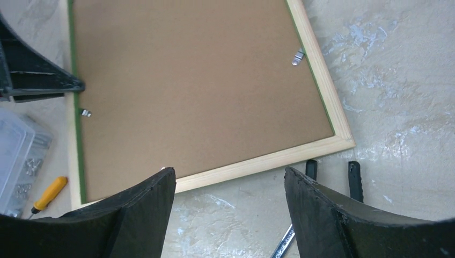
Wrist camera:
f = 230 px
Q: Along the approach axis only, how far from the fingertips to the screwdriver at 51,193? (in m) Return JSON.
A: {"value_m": 0.115}
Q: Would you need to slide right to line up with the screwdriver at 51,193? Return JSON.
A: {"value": false}
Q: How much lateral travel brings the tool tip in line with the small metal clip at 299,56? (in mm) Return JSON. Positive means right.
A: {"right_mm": 76}
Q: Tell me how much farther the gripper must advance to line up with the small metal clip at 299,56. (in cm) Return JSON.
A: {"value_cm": 15.2}
